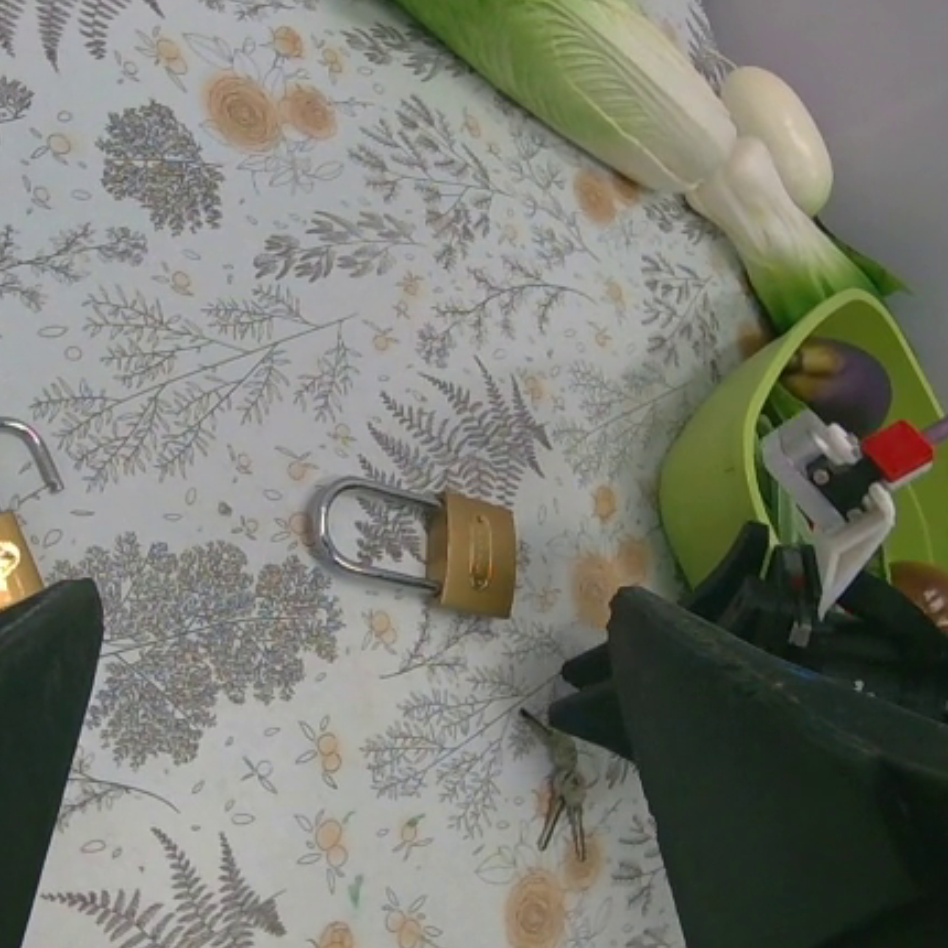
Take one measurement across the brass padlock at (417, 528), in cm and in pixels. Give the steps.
True size ≈ 4.4 cm
Opposite edges: (409, 584), (423, 495)
Size in the image = √((423 − 409)² + (584 − 495)²) = 90 px
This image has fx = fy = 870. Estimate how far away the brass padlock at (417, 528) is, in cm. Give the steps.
Distance = focal length × true size ÷ size in the image = 870 × 4.4 ÷ 90 = 42.5 cm
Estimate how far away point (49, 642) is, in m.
0.127
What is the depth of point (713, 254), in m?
0.644
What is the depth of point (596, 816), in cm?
45.3
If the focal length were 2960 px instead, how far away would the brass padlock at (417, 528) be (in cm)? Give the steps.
Distance = focal length × true size ÷ size in the image = 2960 × 4.4 ÷ 90 = 144.7 cm
